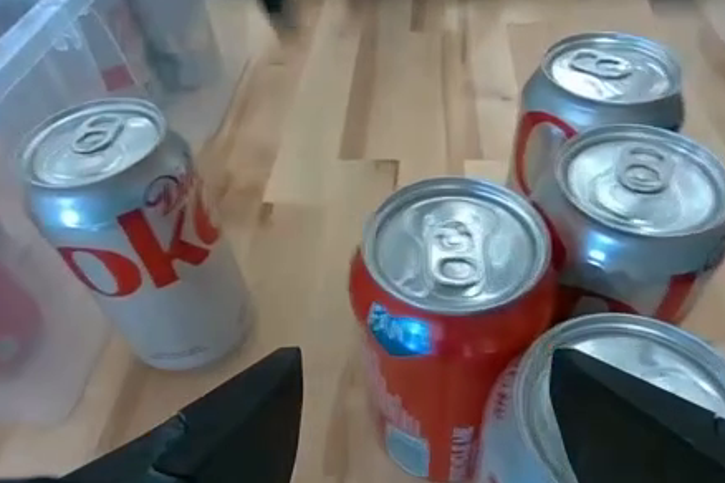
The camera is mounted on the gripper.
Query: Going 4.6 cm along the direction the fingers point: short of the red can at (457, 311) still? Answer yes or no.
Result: No.
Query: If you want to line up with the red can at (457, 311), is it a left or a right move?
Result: It's right for the red can at (457, 311).
